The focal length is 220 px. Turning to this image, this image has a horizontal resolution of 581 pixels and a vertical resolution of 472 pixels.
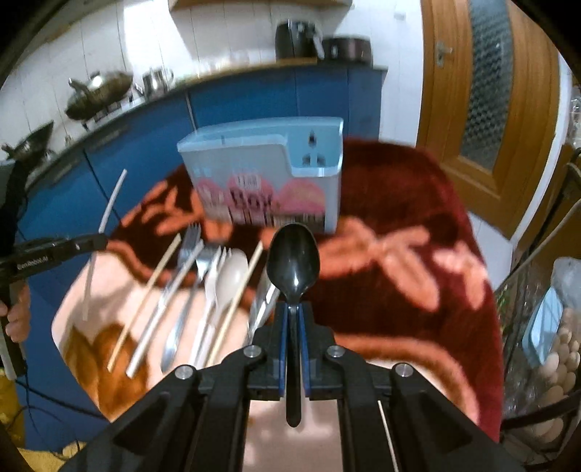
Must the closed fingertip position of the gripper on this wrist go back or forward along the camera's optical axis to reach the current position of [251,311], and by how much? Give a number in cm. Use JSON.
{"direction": "forward", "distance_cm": 6.6}

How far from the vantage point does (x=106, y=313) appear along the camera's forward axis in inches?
8.08

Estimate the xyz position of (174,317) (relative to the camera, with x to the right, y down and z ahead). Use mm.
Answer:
(-120, 67, 200)

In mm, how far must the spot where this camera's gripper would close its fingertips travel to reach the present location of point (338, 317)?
71

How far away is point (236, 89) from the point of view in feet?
2.098

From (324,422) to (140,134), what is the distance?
0.812 metres

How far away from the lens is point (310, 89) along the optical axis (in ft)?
2.722

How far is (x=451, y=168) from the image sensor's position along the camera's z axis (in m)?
1.084

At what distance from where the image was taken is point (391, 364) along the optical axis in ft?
0.490

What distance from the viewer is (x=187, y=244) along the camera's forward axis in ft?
0.857

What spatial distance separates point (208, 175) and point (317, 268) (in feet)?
0.614

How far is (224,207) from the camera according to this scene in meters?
0.278

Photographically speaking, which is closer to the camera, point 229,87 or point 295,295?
point 295,295

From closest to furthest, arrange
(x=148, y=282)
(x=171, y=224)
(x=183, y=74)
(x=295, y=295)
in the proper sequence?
1. (x=295, y=295)
2. (x=148, y=282)
3. (x=171, y=224)
4. (x=183, y=74)

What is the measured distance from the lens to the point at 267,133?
0.247 meters

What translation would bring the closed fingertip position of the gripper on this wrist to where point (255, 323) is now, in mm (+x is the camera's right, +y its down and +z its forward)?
(-32, 26, 58)

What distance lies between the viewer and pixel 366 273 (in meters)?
0.213

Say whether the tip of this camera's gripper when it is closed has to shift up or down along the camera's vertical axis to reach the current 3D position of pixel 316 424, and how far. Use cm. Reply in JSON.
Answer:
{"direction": "down", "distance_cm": 9.0}

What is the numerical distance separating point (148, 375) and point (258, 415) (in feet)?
0.372

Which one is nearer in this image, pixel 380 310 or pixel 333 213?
pixel 380 310

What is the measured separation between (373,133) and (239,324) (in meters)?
1.583

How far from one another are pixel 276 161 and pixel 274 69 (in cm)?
78.9

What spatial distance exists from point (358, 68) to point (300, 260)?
4.401 ft

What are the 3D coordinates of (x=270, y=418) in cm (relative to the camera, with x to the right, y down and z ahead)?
(-1.6, 12.5, 13.3)

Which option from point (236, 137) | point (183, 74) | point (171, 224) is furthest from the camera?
point (183, 74)

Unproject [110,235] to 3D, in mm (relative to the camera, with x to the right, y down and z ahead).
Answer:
(-337, -31, 315)
